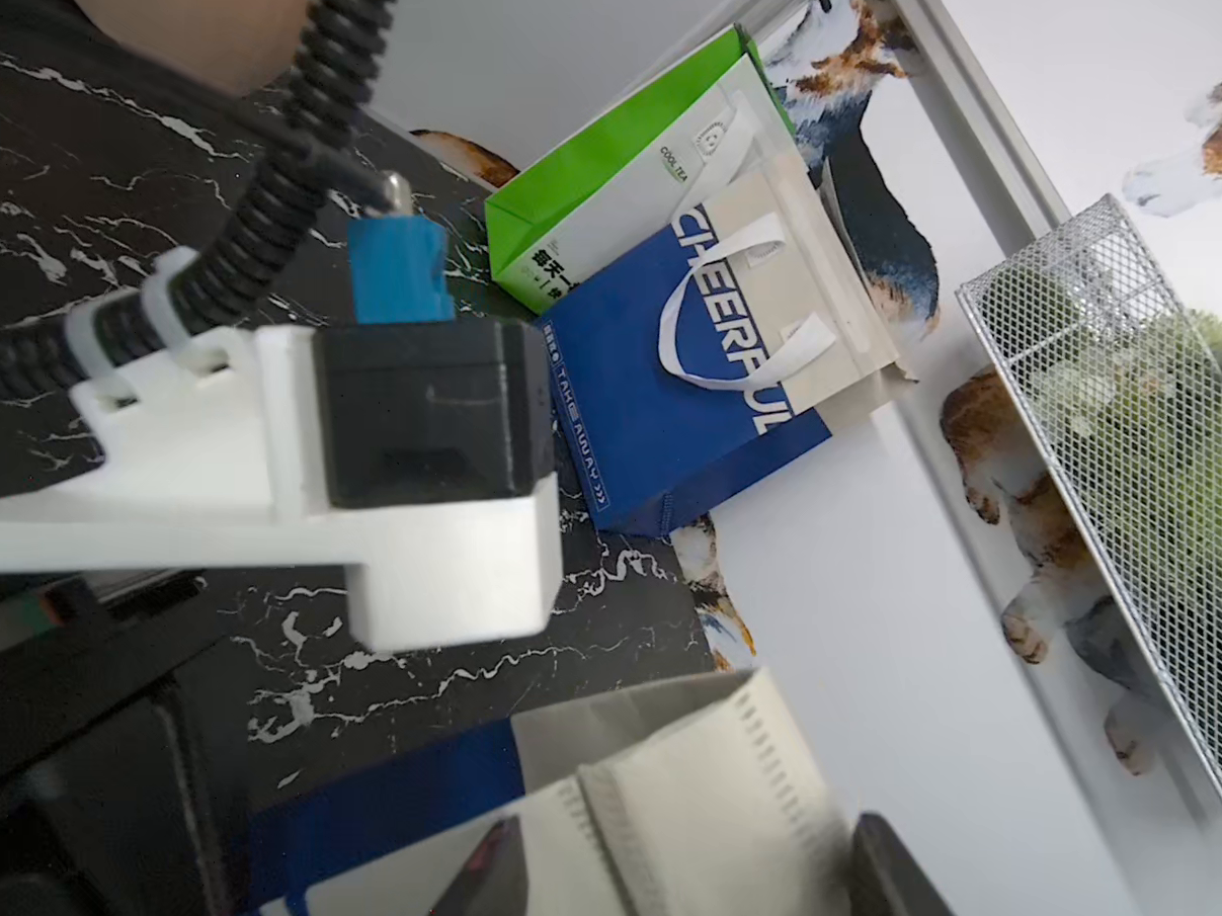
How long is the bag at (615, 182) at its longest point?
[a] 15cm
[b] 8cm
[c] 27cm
[c]
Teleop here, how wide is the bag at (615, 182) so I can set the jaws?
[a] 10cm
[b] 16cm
[a]
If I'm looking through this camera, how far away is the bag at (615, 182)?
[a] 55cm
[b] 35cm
[a]
